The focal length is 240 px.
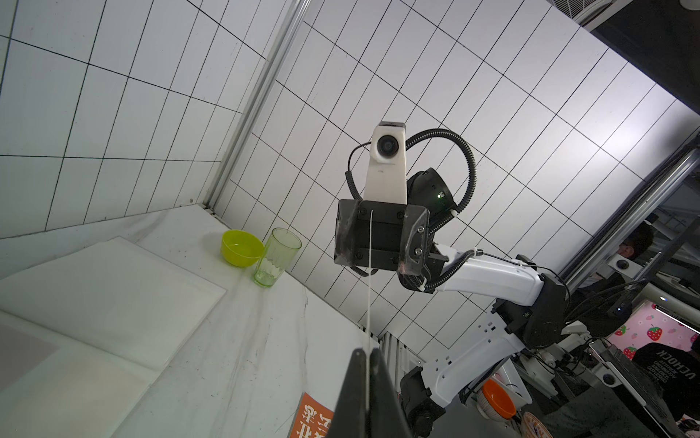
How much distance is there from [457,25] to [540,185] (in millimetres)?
453

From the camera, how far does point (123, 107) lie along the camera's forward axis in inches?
18.32

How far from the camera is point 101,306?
0.390 meters

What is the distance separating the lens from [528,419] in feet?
2.573

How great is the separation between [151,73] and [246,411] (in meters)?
0.605

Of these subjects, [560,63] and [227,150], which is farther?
[227,150]

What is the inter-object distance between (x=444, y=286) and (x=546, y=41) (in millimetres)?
652

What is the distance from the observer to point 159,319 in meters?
0.422

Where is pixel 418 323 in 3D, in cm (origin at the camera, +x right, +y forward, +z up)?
(18.5, 79.3, -31.5)

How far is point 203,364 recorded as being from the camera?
0.421 metres

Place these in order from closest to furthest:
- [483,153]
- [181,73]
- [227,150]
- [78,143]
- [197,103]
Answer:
[78,143] < [181,73] < [197,103] < [483,153] < [227,150]

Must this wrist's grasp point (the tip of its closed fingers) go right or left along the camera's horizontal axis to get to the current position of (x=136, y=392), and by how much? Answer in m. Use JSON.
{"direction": "left", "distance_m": 0.310}

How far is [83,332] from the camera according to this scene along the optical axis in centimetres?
35.1

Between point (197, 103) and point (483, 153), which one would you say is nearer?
point (197, 103)

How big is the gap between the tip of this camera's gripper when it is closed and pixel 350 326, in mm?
685

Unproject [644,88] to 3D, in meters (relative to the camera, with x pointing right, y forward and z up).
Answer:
(0.692, 0.598, 0.302)

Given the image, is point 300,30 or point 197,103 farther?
point 300,30

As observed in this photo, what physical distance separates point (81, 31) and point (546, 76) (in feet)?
3.039

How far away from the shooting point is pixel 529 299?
0.400 meters

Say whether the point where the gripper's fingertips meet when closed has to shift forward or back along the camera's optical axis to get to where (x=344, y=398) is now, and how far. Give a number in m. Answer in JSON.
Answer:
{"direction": "back", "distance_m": 0.026}

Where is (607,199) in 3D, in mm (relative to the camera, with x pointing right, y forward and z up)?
(653, 652, 50)

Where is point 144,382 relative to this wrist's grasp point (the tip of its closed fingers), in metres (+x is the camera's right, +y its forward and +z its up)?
(-0.311, 0.254, -0.167)

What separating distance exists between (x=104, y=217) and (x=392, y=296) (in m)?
0.758

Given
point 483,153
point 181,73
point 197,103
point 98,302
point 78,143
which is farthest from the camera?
point 483,153

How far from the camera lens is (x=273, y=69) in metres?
0.716

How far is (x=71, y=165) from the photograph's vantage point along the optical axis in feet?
1.459

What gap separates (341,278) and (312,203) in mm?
250
